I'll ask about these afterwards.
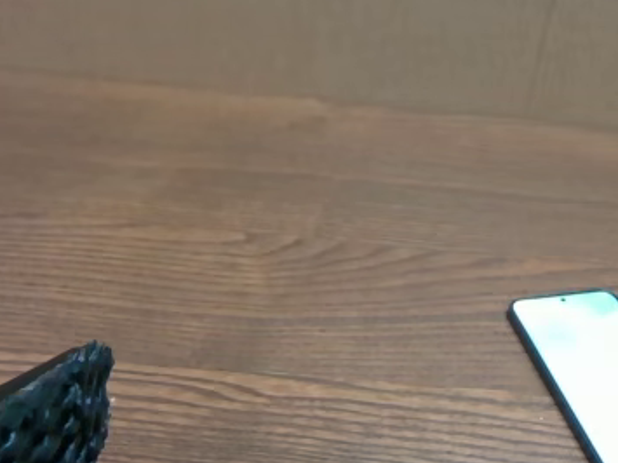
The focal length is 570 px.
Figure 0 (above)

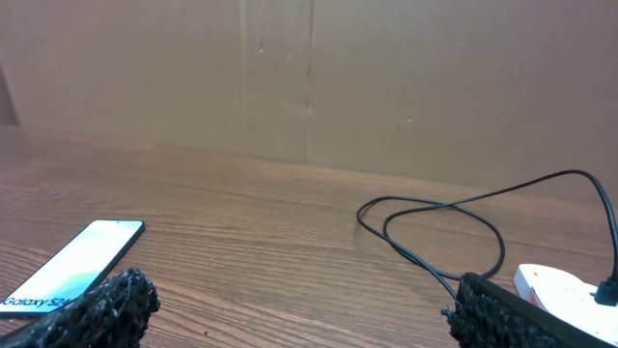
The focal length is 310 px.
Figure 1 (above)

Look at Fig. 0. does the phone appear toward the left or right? Right.
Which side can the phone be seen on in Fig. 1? Left.
